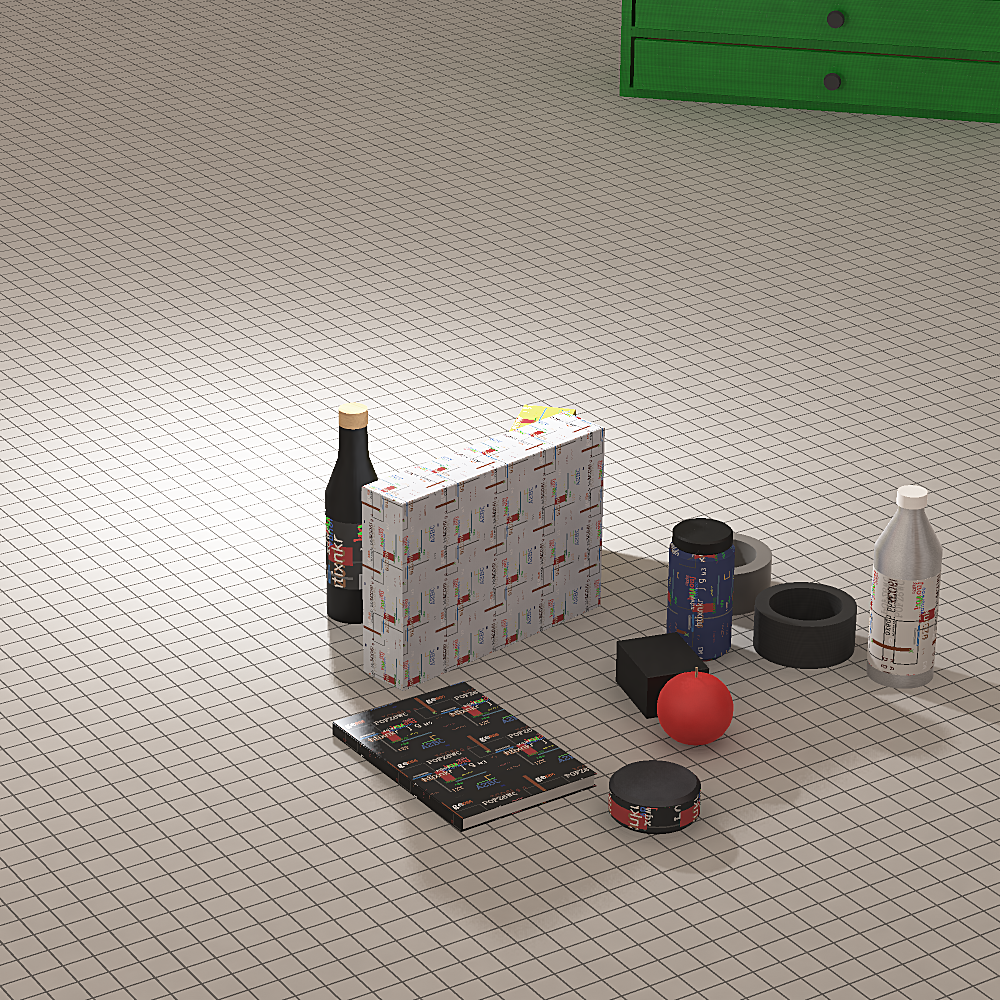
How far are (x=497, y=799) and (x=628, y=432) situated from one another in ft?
3.025

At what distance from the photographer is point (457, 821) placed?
9.355ft

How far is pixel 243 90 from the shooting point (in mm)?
4984

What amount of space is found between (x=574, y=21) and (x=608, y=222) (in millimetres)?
1060

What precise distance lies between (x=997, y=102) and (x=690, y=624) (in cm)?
193.4

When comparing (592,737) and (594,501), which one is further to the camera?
(594,501)

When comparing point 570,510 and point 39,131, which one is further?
point 39,131

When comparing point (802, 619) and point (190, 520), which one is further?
point (190, 520)

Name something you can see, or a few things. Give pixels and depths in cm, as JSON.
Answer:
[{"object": "book", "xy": [463, 755], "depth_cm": 295.4}, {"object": "bottle", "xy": [347, 516], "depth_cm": 318.8}]

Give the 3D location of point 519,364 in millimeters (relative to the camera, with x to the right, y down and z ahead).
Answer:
(25, -171, 3910)

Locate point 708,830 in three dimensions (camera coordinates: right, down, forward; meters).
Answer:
(0.192, 0.304, 2.857)

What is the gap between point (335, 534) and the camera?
3203mm

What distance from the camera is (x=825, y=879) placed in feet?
9.120

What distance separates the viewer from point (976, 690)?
311.5 cm

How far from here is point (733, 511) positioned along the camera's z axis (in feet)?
11.504

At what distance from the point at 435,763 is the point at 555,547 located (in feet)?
1.147

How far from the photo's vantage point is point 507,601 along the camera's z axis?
317.2 cm

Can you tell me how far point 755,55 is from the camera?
488.6cm
